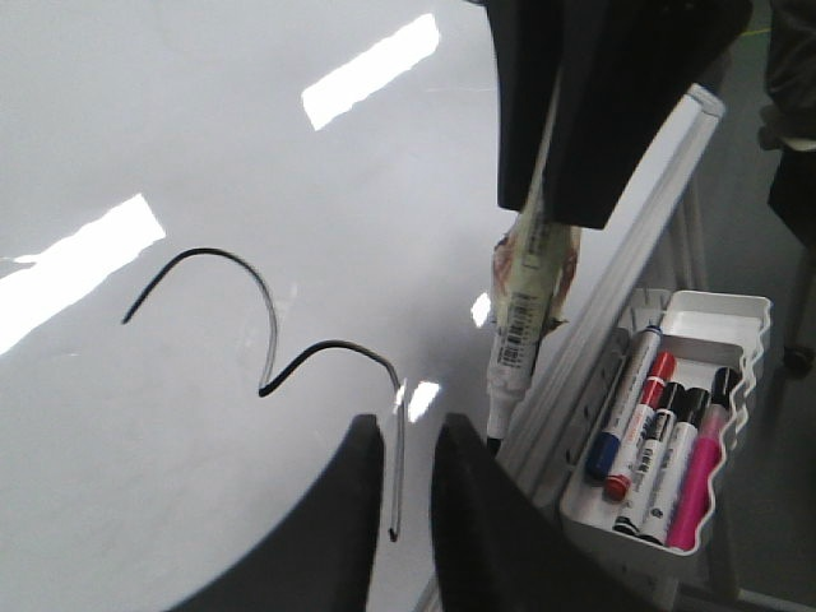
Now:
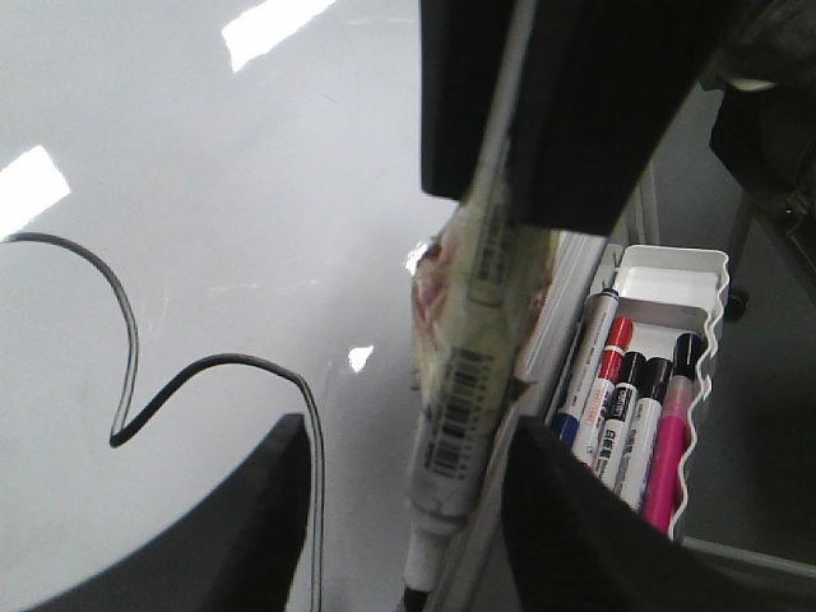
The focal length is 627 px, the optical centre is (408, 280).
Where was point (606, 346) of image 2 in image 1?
[648, 376]
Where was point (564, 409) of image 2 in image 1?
[607, 429]
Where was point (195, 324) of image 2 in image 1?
[315, 317]
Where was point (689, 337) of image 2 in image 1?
[726, 370]
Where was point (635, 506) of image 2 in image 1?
[668, 513]
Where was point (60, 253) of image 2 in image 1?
[226, 260]
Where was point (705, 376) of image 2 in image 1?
[741, 406]
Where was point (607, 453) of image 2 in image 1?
[645, 467]
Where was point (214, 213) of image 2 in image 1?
[328, 238]
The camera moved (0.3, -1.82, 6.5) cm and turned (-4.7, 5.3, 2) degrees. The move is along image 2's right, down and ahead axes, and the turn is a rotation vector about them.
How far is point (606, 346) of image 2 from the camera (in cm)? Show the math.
Same point in image 1: (648, 376)
Lens distortion: small
Corrected for the turn = (648, 376) rotated by (4.7, -5.3, -2) degrees = (584, 315)
Parallax in y = 315 - 346 = -31 px
Pixels from centre = 315 - 280 = 35 px
Depth = (focal length * move down - pixels from centre * move ahead) / parallax = (627 * (-1.82) - 35 * 6.5) / (-31) = (-1141.14 - 227.5) / (-31) = -1368.64 / (-31) = 44.1 cm
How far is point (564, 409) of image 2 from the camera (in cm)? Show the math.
Same point in image 1: (607, 429)
Lens distortion: small
Corrected for the turn = (607, 429) rotated by (4.7, -5.3, -2) degrees = (546, 367)
Parallax in y = 367 - 409 = -42 px
Pixels from centre = 367 - 280 = 87 px
Depth = (focal length * move down - pixels from centre * move ahead) / parallax = (627 * (-1.82) - 87 * 6.5) / (-42) = (-1141.14 - 565.5) / (-42) = -1706.64 / (-42) = 40.6 cm
